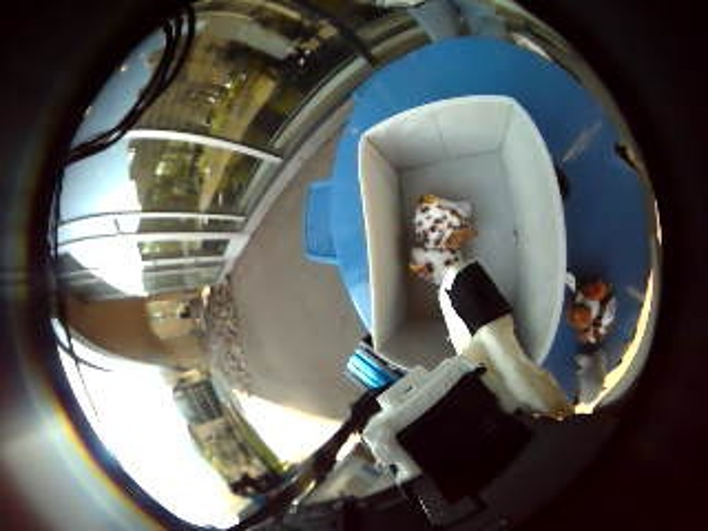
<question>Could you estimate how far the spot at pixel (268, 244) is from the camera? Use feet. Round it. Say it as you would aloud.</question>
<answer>seven feet</answer>
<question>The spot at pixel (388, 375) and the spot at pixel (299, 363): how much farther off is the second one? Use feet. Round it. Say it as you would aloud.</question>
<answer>five feet</answer>
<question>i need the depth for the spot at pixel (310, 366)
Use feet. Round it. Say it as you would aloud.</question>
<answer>six feet</answer>
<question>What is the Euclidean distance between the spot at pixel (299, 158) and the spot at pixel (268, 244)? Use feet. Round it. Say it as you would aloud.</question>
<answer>four feet</answer>
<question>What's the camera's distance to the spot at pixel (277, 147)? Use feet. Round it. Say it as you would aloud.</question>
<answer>five feet</answer>
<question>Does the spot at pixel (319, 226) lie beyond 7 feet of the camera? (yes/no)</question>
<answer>no</answer>
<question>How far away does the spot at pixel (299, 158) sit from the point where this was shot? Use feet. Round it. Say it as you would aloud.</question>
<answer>five feet</answer>
